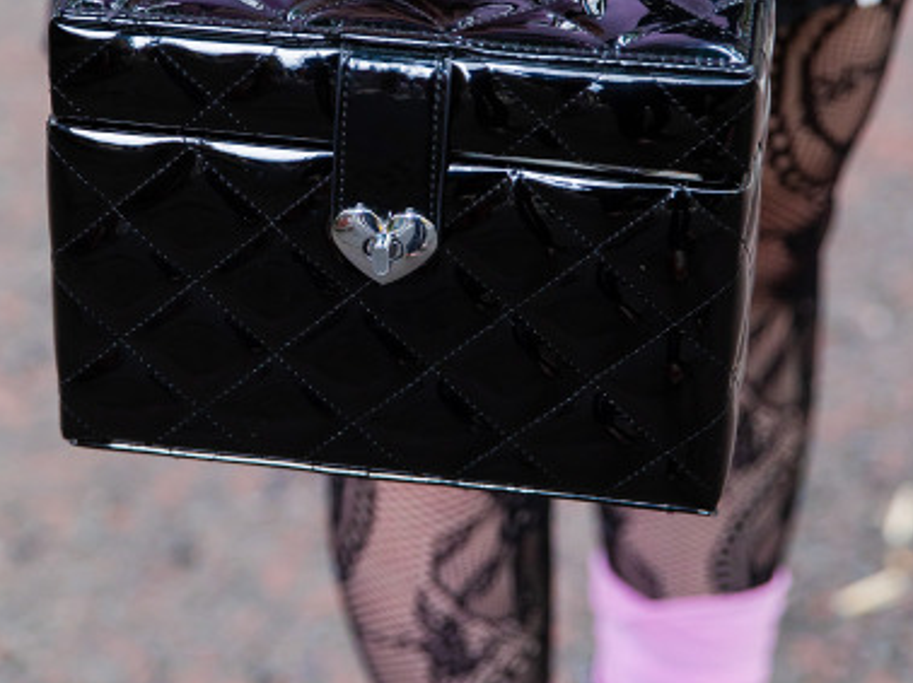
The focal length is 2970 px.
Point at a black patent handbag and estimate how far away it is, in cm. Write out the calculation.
Pixel: (411, 165)
Endpoints: (49, 136), (752, 194)
Size in the image = √((752 − 49)² + (194 − 136)²) = 705 px
Physical size ≈ 22.1 cm
Distance = focal length × physical size ÷ size in the image = 2970 × 22.1 ÷ 705 = 93.1 cm
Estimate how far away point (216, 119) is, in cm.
91.6
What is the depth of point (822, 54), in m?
1.094
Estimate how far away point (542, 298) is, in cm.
93.0
